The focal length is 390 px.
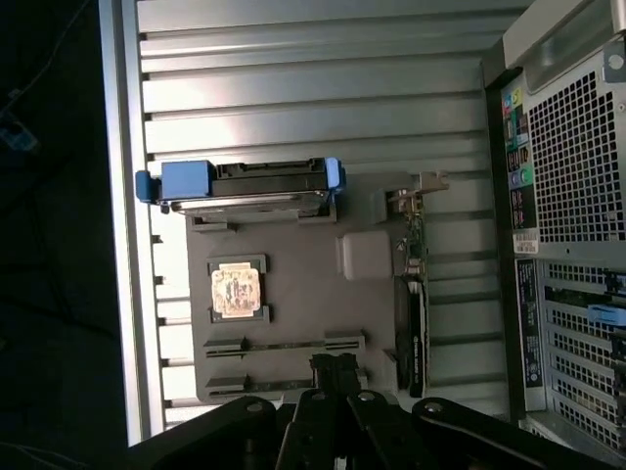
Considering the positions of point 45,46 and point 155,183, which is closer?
point 155,183

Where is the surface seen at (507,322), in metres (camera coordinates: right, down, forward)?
(0.181, 0.077, 0.355)

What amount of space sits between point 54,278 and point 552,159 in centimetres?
131.2

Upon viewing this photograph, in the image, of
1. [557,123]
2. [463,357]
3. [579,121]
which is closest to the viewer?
[579,121]

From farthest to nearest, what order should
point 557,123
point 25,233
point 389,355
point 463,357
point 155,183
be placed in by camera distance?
1. point 25,233
2. point 463,357
3. point 389,355
4. point 557,123
5. point 155,183

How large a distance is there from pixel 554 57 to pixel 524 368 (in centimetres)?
26.5

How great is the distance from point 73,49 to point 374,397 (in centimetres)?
149.3

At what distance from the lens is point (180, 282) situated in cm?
37.0

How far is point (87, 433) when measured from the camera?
3.857ft

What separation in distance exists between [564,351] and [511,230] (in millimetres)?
112

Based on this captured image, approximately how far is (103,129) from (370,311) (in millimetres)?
1154

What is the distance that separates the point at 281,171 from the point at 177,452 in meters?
0.16

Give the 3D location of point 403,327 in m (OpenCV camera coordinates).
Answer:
(0.073, 0.070, 0.308)

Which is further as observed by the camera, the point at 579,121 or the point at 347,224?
the point at 347,224

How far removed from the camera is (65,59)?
1207 millimetres

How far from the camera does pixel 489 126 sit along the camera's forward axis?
1.170ft

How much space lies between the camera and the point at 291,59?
0.38m

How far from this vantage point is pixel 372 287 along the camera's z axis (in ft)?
1.19

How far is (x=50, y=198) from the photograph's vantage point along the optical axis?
45.99 inches

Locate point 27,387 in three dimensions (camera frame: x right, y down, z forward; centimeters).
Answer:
(-87.4, 45.3, 117.1)

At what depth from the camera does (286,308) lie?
362mm

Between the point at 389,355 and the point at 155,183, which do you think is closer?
the point at 155,183

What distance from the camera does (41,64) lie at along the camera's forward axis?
47.48 inches
